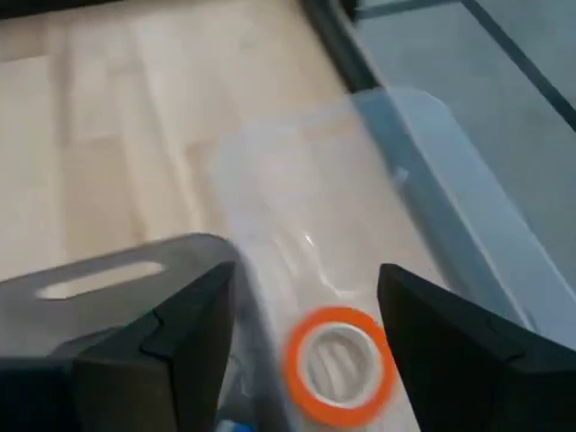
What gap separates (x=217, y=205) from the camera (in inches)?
10.94

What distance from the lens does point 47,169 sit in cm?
28.2

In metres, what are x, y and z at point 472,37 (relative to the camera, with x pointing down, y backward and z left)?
(-0.764, -1.685, -0.789)

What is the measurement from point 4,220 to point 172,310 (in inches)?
10.10

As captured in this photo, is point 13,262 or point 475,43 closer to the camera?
point 13,262

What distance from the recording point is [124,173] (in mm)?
285

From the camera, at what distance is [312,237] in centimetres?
27.2

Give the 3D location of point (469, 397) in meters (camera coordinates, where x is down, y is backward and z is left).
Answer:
(0.031, -0.066, -0.031)

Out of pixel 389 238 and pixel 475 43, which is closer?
pixel 389 238

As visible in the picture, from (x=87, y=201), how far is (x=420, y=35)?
173.8 cm

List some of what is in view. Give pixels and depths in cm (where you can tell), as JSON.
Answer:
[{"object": "clear bin", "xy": [421, 180]}, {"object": "orange tape roll", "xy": [340, 353], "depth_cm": 23.7}]

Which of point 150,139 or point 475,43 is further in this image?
point 475,43

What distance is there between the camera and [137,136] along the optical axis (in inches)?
11.88

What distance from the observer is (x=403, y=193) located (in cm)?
28.9

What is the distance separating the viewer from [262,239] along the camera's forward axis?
0.27 metres

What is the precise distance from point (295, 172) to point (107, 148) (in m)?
0.15

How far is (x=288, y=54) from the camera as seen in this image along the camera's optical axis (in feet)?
1.16

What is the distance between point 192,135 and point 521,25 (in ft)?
6.46
